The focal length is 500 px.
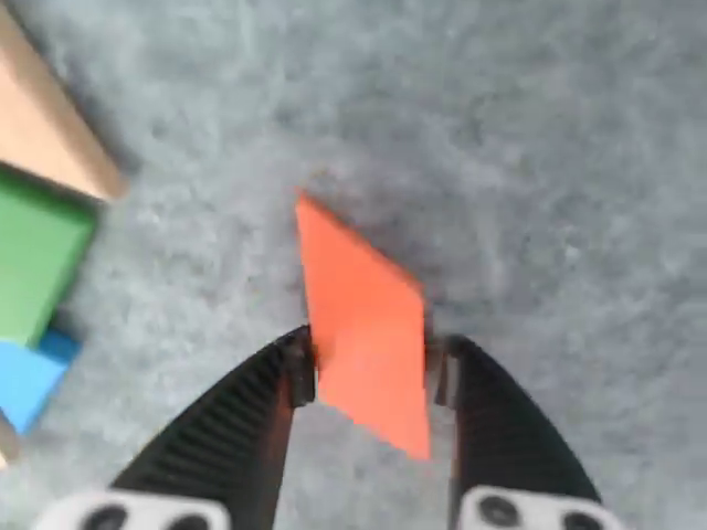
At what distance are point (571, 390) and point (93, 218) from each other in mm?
127

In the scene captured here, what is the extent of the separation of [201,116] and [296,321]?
54 mm

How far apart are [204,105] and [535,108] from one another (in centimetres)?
6.6

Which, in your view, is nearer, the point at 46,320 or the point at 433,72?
the point at 433,72

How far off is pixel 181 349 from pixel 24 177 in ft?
0.182

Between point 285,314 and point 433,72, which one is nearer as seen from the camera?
point 433,72

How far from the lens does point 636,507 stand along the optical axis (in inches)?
6.07

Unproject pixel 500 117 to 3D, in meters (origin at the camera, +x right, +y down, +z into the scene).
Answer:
(0.031, -0.028, 0.101)

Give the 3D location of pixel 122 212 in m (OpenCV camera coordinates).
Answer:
(-0.052, -0.011, 0.116)

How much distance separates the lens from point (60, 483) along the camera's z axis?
0.167 m

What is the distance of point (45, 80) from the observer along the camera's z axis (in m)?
0.101

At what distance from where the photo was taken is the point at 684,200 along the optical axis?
10.7 cm

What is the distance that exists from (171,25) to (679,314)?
0.423 ft

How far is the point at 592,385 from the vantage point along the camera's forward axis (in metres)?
0.133

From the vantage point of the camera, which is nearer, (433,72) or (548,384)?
(433,72)

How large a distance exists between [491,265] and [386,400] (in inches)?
1.81

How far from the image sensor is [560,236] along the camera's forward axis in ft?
0.370

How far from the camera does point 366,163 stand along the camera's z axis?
0.351 ft

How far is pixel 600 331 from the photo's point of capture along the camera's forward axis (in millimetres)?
124

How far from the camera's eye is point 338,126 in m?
0.103

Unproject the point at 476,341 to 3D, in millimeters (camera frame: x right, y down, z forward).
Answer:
(33, 21, 128)
